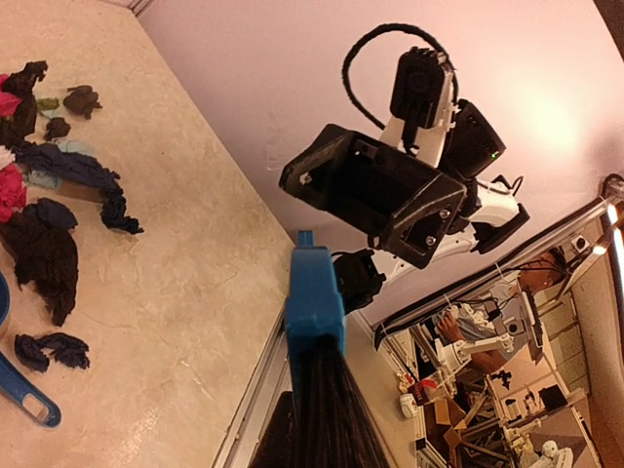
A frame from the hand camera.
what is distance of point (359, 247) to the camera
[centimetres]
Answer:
79.1 cm
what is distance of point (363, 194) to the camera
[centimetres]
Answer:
24.9 cm
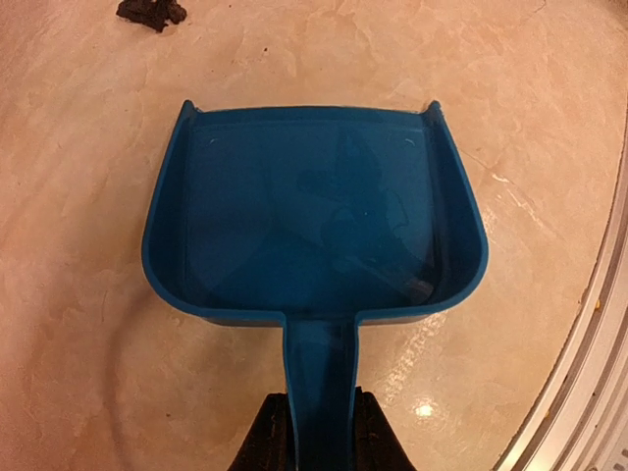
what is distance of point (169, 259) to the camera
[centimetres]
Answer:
11.2 cm
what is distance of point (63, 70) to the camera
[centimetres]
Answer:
16.8 cm
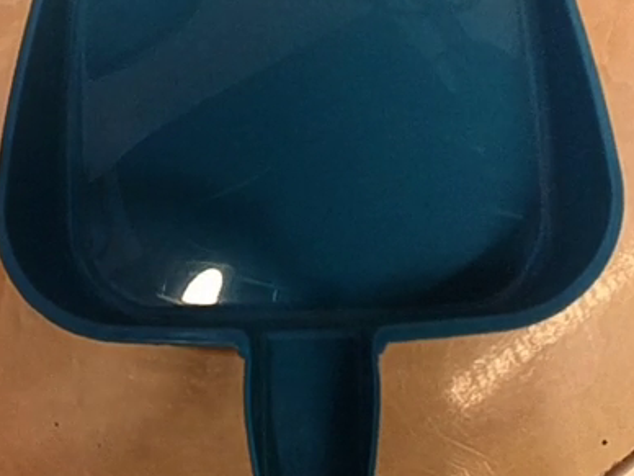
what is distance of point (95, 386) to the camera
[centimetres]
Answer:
12.6 cm
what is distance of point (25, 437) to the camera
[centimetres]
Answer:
12.5 cm
